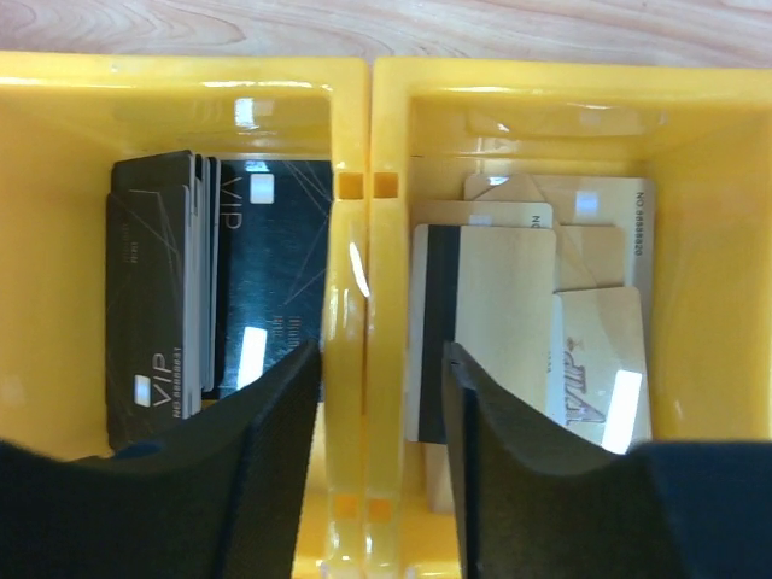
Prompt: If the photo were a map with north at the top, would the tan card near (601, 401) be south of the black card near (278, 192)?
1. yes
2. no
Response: 1

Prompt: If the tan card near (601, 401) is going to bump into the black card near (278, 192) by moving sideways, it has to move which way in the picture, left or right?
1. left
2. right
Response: 1

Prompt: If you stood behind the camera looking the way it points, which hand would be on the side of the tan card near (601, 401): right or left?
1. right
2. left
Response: 1

